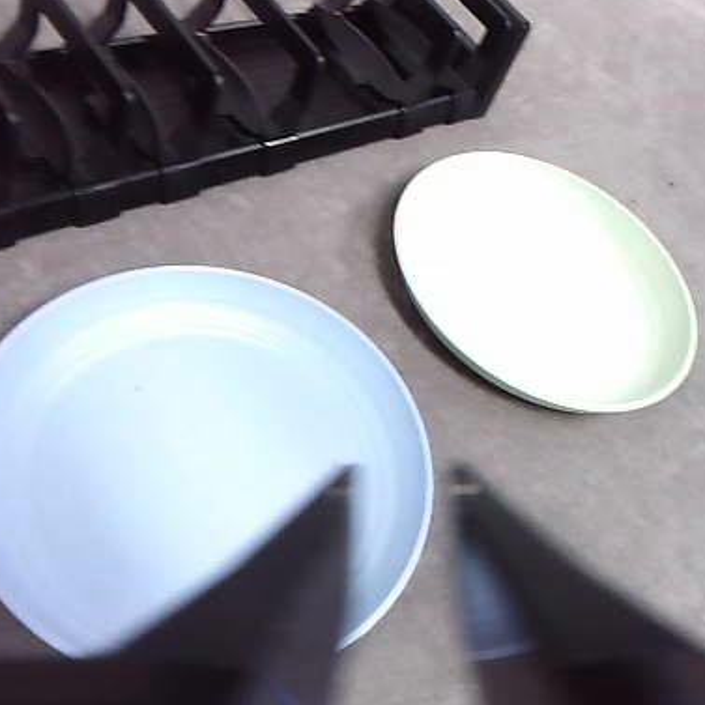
**Question:** Do we move right or left to line up with the blue plate at (x=163, y=432)?
**Answer:** For the blue plate at (x=163, y=432), it's left.

**Question:** With 500 mm more along my pointing direction, would I still be short of the blue plate at (x=163, y=432)? Return a boolean.
**Answer:** False

**Question:** The green plate at (x=550, y=273): left or right of the hand?
**Answer:** From what I can see, right.

**Question:** Along the gripper's forward direction, how far do the fingertips have left to the green plate at (x=550, y=273)?
**Answer:** The green plate at (x=550, y=273) is 406 mm ahead.

